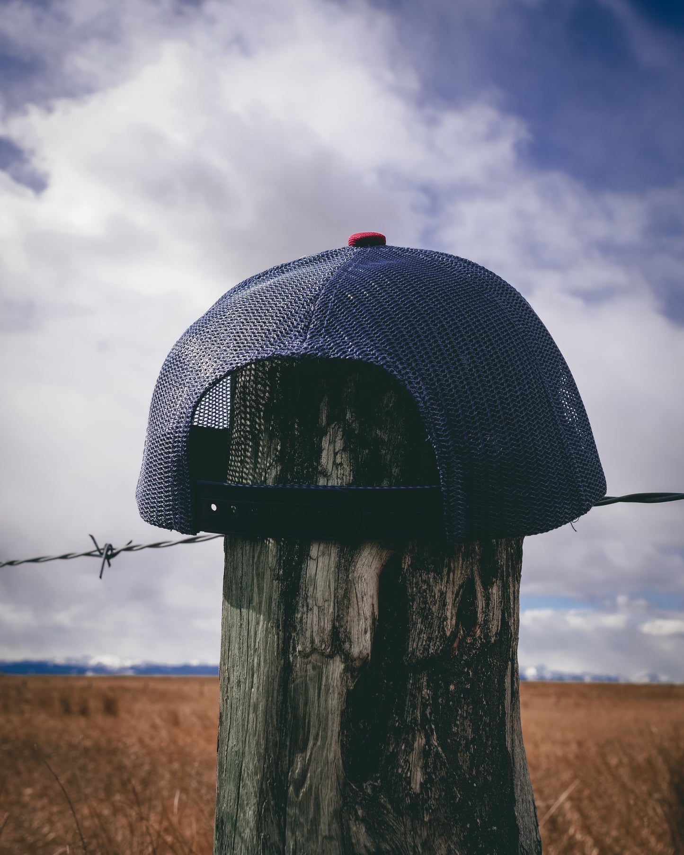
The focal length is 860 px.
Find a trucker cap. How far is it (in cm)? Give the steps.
Position in the image: (428, 351)
Edge pixels: (154, 396), (581, 406)
Apparent size = sqrt((581 - 154)^2 + (406 - 396)^2) = 427 px
Actual size ≈ 17.1 cm
Depth = focal length * actual size / apparent size = 860 * 17.1 / 427 = 34.4 cm
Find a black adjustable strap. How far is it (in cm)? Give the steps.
Position in the image: (320, 511)
Edge pixels: (195, 508), (443, 515)
Apparent size = sqrt((443 - 195)^2 + (515 - 508)^2) = 248 px
Actual size ≈ 9.4 cm
Depth = focal length * actual size / apparent size = 860 * 9.4 / 248 = 32.6 cm
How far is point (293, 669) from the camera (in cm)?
33.3
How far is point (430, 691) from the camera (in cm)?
32.8
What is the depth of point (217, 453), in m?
0.396
